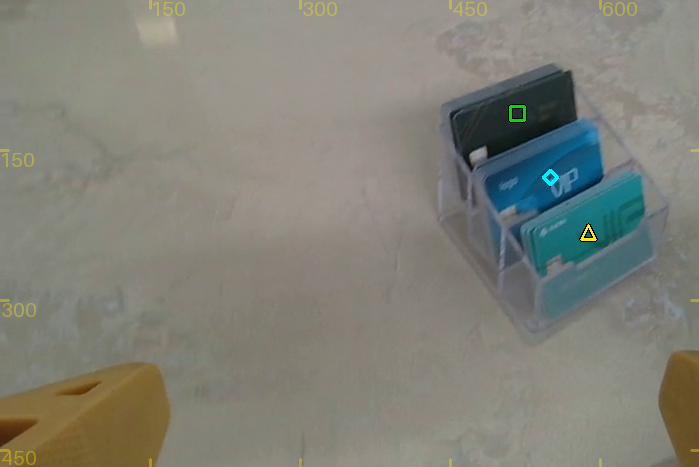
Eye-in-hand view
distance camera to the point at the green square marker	28.8 centimetres
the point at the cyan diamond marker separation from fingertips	21.1 centimetres
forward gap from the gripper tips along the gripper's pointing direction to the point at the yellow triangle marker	17.3 centimetres
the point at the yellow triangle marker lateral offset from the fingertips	10.1 centimetres to the right
